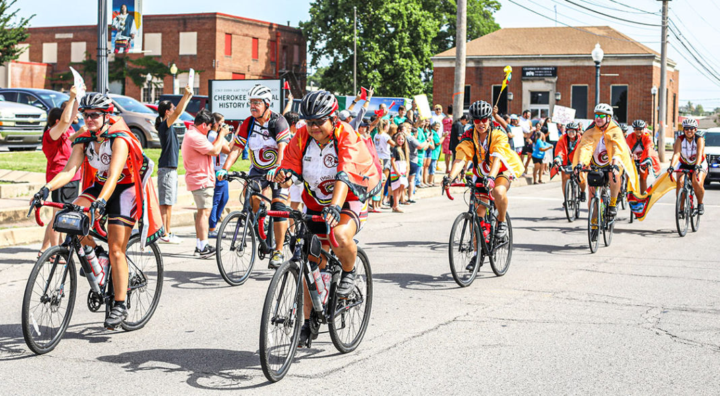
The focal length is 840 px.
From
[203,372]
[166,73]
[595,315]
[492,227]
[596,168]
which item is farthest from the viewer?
[166,73]

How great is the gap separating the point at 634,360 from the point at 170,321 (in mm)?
3751

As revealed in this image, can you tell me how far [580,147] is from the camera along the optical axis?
1212 cm

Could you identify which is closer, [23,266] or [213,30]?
[23,266]

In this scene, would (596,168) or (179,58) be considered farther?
(179,58)

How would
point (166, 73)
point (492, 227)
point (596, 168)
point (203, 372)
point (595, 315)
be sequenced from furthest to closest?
point (166, 73)
point (596, 168)
point (492, 227)
point (595, 315)
point (203, 372)

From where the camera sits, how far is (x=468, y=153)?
9617mm

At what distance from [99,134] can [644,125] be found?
12.0 metres

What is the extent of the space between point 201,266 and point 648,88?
165 feet

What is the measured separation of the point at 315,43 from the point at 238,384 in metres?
58.8

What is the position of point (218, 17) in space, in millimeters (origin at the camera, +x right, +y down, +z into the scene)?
(-10549, -13494, 63031)

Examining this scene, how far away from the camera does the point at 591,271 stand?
10.0m

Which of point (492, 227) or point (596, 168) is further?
point (596, 168)

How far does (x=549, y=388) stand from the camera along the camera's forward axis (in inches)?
213

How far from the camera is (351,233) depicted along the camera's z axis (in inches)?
231

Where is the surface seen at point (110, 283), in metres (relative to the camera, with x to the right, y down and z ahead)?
(-1.95, 0.66, 6.58)

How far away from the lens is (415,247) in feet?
38.4

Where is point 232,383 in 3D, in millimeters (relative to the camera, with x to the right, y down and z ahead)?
(-818, 1194, 5434)

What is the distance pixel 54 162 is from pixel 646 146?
10.7 meters

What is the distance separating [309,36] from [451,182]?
180ft

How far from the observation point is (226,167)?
9.14 m

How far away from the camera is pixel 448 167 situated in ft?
76.9

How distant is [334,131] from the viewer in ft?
19.5
